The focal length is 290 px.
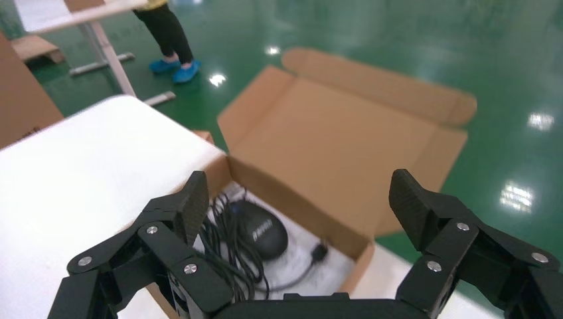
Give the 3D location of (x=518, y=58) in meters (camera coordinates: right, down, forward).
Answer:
(1.462, -0.647, 1.785)

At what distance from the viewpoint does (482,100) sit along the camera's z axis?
1.571m

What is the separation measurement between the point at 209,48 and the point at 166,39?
21.58 inches

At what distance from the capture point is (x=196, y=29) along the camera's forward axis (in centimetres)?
258.1

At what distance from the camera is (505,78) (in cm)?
167.3

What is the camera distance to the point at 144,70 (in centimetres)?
213.7

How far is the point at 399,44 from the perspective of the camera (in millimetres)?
2071

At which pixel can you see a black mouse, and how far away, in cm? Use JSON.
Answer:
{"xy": [255, 226], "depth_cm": 32.5}

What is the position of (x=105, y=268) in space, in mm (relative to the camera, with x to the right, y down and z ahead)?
(-54, 32, 87)

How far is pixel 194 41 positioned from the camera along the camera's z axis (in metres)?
2.420

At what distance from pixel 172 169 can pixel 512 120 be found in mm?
1672

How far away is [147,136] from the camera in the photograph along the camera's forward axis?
50.8 centimetres

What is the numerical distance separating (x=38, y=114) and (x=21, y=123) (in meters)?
0.063

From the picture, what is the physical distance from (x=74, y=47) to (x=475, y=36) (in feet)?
10.749

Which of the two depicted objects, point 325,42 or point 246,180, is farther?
point 325,42

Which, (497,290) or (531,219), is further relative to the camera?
(531,219)

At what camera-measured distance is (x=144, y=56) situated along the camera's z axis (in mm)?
2289

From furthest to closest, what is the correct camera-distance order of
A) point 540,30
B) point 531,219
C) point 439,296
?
1. point 540,30
2. point 531,219
3. point 439,296
